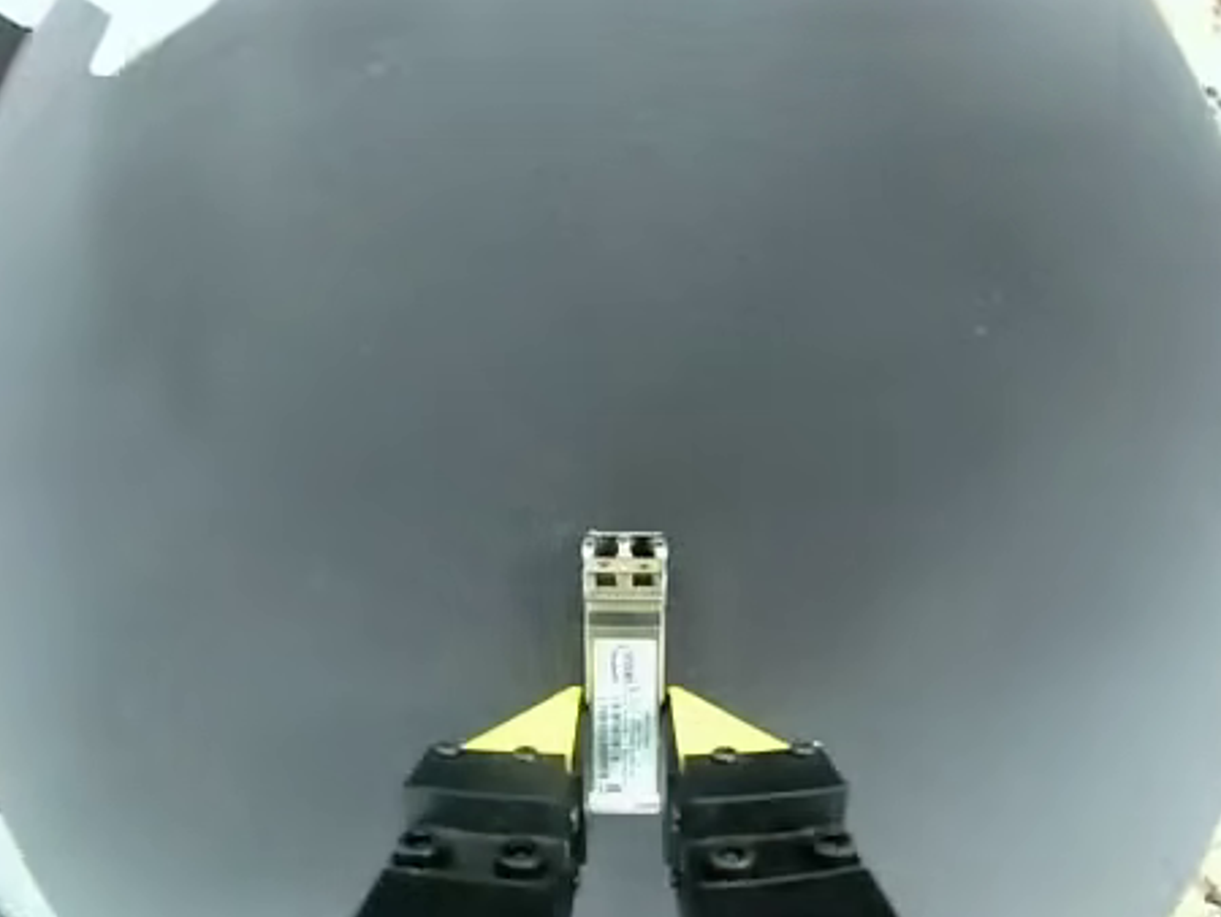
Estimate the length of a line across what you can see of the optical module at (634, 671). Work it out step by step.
True size ~ 1.5 cm
Opposite edges: (584, 671), (666, 671)
Apparent size = 666 - 584 = 82 px
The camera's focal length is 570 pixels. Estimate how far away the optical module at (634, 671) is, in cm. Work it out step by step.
Distance = focal length * true size / apparent size = 570 * 1.5 / 82 = 10.4 cm
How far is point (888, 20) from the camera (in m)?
0.10
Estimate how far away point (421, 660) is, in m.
0.11
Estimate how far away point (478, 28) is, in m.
0.11
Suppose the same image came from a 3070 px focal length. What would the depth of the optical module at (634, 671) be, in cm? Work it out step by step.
Distance = focal length * true size / apparent size = 3070 * 1.5 / 82 = 56.2 cm
